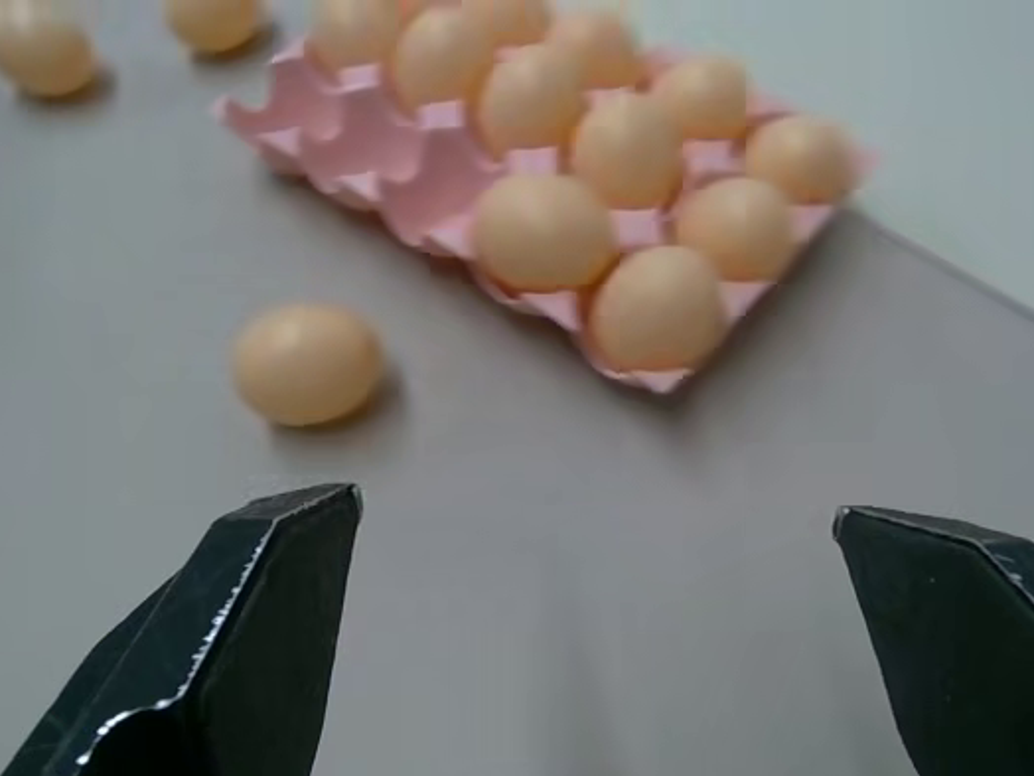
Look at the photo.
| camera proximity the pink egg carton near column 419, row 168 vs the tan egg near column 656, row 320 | the tan egg |
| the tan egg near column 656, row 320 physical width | 1.7 inches |
